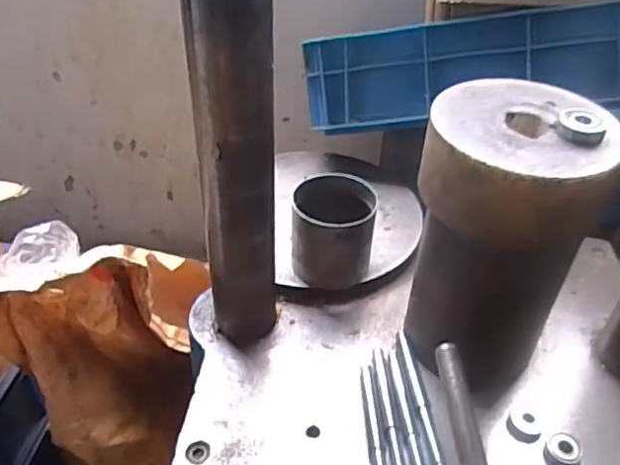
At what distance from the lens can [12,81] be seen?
3.667 feet

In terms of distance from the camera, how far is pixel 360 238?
60.4cm

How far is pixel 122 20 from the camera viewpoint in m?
1.031

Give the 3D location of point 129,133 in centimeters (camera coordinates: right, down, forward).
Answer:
(-35.4, -19.4, 116.8)

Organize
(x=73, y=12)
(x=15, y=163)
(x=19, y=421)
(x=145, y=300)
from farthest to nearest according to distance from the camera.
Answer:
(x=15, y=163), (x=73, y=12), (x=19, y=421), (x=145, y=300)

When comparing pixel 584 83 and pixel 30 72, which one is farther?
pixel 30 72

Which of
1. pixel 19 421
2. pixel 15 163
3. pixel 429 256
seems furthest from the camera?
pixel 15 163

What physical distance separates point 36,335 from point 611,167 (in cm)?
60.0

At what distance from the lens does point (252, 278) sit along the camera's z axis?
555 millimetres

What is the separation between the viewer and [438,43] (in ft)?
2.362

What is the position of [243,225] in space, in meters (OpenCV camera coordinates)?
(-0.058, -0.006, 0.521)

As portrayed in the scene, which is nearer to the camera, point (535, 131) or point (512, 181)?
point (512, 181)

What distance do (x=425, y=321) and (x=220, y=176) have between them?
0.243 meters

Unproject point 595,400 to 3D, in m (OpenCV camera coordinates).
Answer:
(0.269, 0.158, 0.554)

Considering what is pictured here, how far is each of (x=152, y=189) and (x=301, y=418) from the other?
2.698 feet

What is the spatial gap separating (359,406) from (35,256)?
359mm

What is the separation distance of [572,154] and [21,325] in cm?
57.6

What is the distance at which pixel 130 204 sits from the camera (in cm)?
128.1

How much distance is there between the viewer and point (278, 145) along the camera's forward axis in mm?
1129

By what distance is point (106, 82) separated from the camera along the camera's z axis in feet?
3.661

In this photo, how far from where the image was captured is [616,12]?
26.72 inches

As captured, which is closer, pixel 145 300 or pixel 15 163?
pixel 145 300

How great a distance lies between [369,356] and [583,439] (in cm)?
20.5
